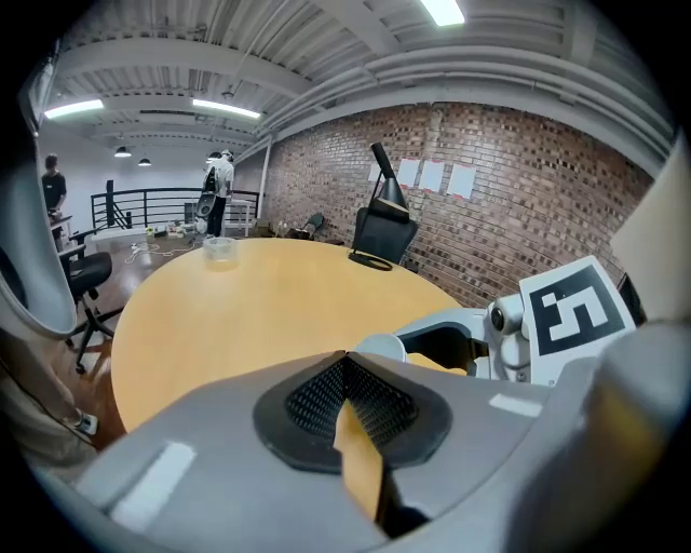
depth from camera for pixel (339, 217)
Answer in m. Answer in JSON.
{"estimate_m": 2.248}

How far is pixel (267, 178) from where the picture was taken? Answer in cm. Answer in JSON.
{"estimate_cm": 378.1}

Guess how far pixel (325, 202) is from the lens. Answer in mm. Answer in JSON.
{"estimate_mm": 2406}

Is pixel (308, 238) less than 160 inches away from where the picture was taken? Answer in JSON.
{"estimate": true}

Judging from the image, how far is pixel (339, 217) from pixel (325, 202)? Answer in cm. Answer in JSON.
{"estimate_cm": 41.4}

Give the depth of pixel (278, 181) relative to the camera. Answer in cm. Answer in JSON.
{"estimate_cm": 336.6}

